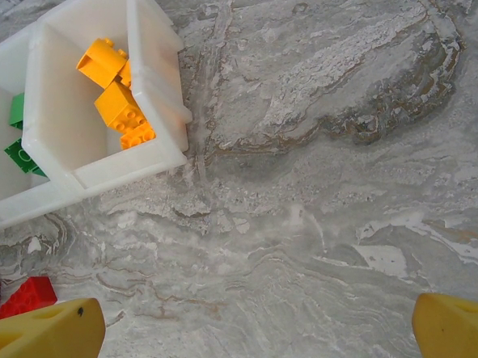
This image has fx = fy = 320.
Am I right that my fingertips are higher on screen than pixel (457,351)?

yes

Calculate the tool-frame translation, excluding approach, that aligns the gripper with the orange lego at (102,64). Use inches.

left 5.9 / up 2.1

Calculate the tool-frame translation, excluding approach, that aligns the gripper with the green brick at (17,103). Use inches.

left 11.2 / up 0.4

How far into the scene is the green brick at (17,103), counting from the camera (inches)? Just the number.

14.7

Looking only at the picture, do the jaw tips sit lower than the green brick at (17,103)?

yes

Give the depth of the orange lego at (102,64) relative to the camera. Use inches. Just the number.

12.0

